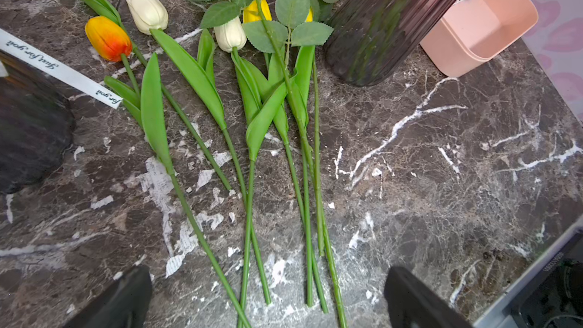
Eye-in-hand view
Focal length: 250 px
If the robot picked up the yellow tulip seen at (251, 16), which horizontal direction would it need to carry it to reach the orange tulip seen at (109, 38)?
[A] right
[B] left
[B]

Does 3.5 in of forward motion overshoot the orange tulip seen at (109, 38), in terms of where the gripper's fingertips end up?
[A] Yes
[B] No
[B]

